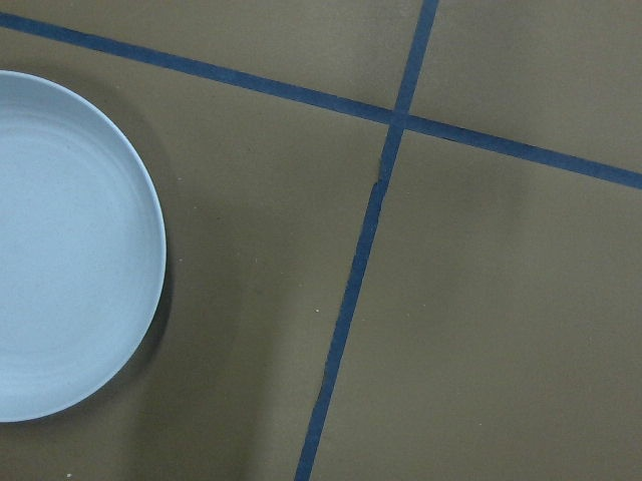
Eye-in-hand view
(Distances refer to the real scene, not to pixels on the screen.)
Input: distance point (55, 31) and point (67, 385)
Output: ~242 millimetres
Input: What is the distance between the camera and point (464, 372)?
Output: ~320 millimetres
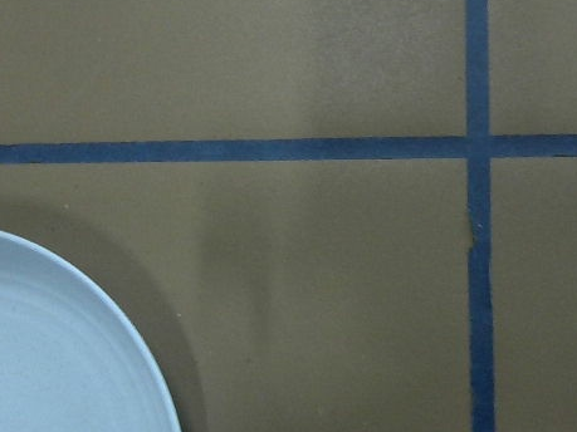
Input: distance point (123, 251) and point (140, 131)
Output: ~57 millimetres
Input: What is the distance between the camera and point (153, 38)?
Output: ~284 millimetres
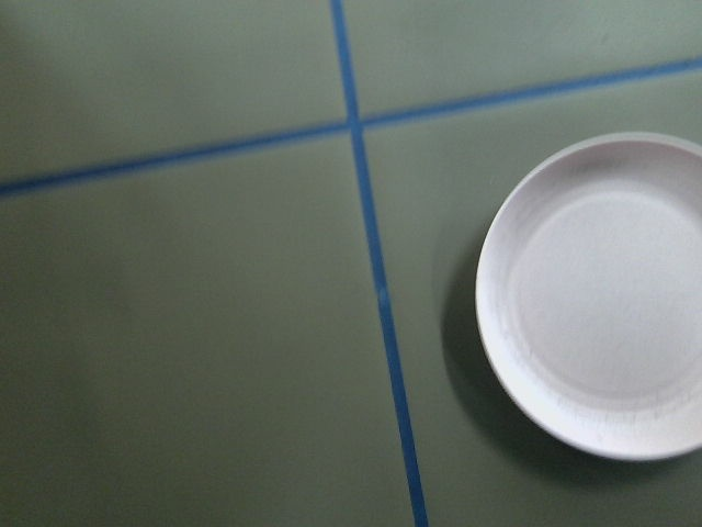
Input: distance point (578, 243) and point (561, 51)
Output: ~151 millimetres
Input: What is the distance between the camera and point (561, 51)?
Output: ~398 millimetres
